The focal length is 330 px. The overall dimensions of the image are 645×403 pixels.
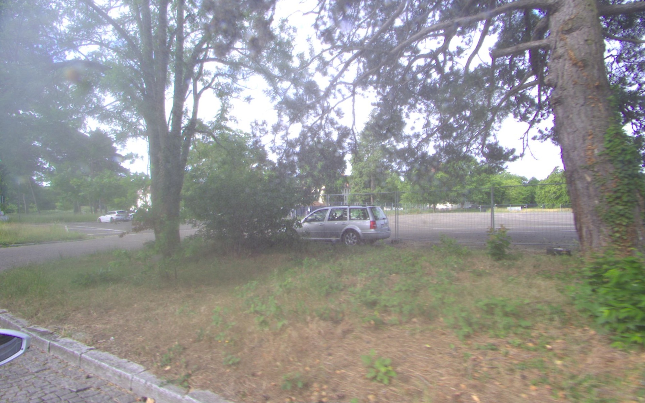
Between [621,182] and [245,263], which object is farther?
[245,263]

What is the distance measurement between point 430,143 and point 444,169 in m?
1.34

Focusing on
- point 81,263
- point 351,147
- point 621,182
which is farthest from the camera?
point 351,147

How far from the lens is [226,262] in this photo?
27.2 ft

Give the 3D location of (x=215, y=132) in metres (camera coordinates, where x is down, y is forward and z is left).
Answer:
(-2.33, 10.61, 3.45)

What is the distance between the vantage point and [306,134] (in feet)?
27.4

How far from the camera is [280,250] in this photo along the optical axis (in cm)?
933

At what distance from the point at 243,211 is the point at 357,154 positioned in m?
3.73

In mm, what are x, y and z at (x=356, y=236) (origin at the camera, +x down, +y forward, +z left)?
(926, 11163, -1154)

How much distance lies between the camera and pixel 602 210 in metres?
4.41

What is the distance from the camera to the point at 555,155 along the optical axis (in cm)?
1062

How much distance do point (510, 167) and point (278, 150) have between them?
8.62m

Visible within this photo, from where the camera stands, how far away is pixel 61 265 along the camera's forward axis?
24.0 ft

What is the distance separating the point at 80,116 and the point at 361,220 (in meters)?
7.98

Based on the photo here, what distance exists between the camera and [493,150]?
1108cm

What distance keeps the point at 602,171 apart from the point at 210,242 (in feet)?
29.8

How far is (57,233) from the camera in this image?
17162 mm

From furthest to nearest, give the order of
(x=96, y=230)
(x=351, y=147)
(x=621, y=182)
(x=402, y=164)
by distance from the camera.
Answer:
(x=96, y=230) > (x=402, y=164) > (x=351, y=147) > (x=621, y=182)

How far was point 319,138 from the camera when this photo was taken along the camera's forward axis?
343 inches

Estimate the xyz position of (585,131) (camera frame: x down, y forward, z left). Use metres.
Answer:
(-1.03, 4.62, -3.68)

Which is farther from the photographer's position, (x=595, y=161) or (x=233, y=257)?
(x=233, y=257)

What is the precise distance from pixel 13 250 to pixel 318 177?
39.1 feet

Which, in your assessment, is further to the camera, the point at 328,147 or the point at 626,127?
the point at 328,147
